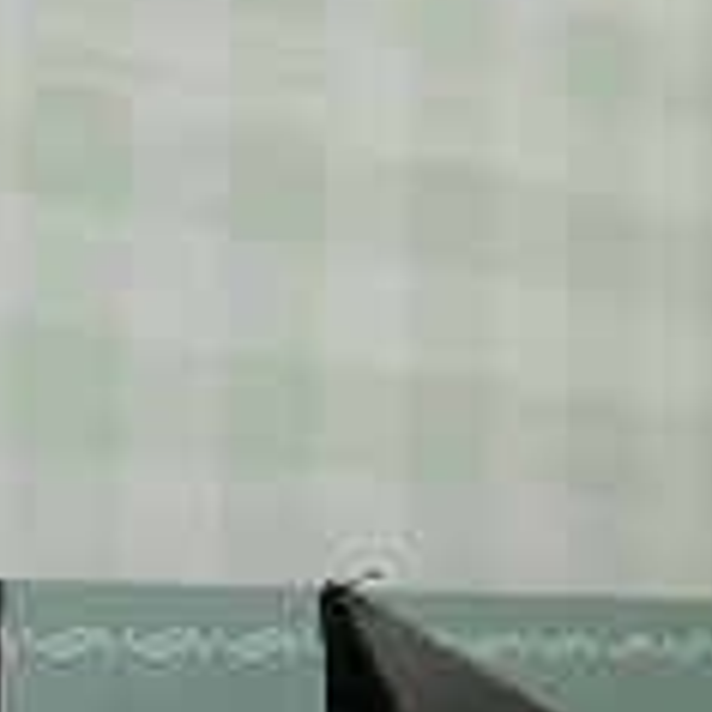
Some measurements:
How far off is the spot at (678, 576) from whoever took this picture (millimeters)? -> 598 millimeters
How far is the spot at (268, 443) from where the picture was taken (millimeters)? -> 491 millimeters
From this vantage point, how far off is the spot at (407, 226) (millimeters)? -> 538 millimeters
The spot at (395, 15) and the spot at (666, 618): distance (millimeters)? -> 259 millimeters
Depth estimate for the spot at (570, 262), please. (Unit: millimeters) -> 583 millimeters
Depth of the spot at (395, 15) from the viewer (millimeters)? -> 545 millimeters
